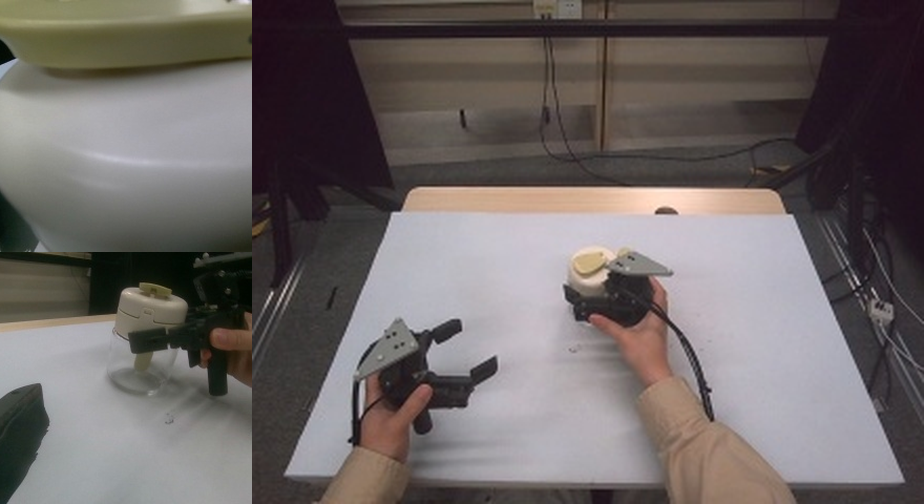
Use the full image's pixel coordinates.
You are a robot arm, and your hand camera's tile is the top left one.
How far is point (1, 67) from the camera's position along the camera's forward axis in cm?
40.4

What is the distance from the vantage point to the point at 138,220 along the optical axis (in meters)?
0.048

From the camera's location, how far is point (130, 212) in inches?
1.91

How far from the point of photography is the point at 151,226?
1.87 inches

